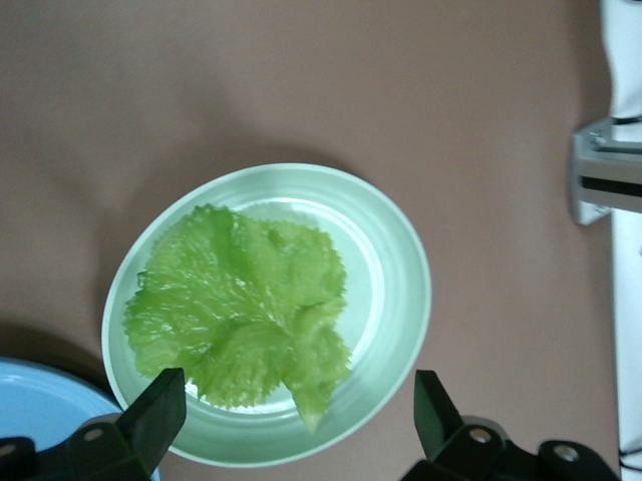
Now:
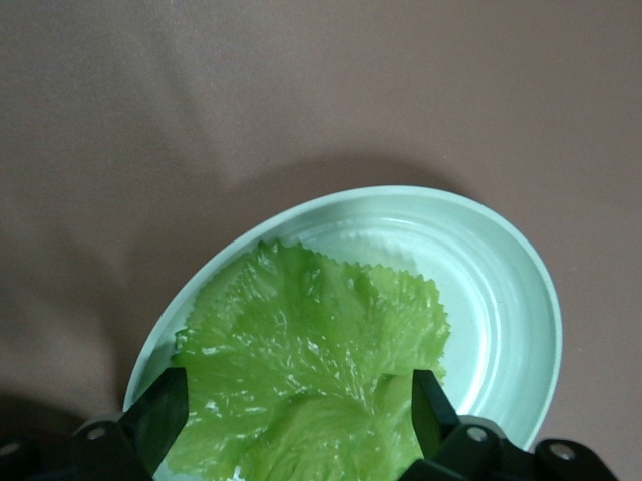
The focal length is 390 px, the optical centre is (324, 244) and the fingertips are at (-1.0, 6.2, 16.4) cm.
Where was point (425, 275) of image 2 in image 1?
[324, 230]
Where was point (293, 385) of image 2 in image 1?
[228, 312]
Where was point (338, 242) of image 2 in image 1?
[255, 206]
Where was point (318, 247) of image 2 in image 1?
[240, 210]
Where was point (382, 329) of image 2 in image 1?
[291, 269]
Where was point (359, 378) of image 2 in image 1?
[278, 307]
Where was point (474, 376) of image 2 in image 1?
[371, 308]
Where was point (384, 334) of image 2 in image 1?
[293, 272]
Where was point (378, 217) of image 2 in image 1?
[285, 187]
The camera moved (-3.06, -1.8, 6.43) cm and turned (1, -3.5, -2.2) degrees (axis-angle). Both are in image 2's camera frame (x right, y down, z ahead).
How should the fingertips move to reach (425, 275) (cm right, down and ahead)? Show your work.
In image 1: (324, 230)
Lens distortion: small
Corrected for the turn = (324, 230) rotated by (-1, 3.5, 2.2) degrees = (348, 237)
Disparity in x = 348 - 425 = -77 px
Pixels from centre = 348 - 324 = 24 px
Depth = (focal length × move right - pixels from centre × move ahead) / disparity = (390 × (-3.06) - 24 × 6.43) / (-77) = (-1193.4 - 154.32) / (-77) = -1347.72 / (-77) = 17.5 cm
Right of the camera = (x - centre x) × depth / focal length = (425 - 324) × 17.5 / 390 = 4.5 cm
Down from the camera = (y - centre y) × depth / focal length = (275 - 244) × 17.5 / 390 = 1.4 cm
Offset = (right, down, depth) - fingertips = (4.5, 1.4, 17.5) - (-1.0, 6.2, 16.4) = (5.5, -4.8, 1.1) cm
Would closing now pinch that exact spot? no
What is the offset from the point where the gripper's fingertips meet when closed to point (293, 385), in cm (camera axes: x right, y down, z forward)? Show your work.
In image 1: (228, 312)
Lens distortion: small
Corrected for the turn = (228, 312) rotated by (-1, 3.5, 2.2) degrees = (250, 315)
Disparity in y = 315 - 385 = -70 px
Pixels from centre = 315 - 244 = 71 px
Depth = (focal length × move down - pixels from centre × move ahead) / disparity = (390 × (-1.8) - 71 × 6.43) / (-70) = (-702 - 456.53) / (-70) = -1158.53 / (-70) = 16.6 cm
Right of the camera = (x - centre x) × depth / focal length = (293 - 324) × 16.6 / 390 = -1.3 cm
Down from the camera = (y - centre y) × depth / focal length = (385 - 244) × 16.6 / 390 = 6.0 cm
Offset = (right, down, depth) - fingertips = (-1.3, 6.0, 16.6) - (-1.0, 6.2, 16.4) = (-0.3, -0.2, 0.2) cm
Would closing now pinch that exact spot? yes
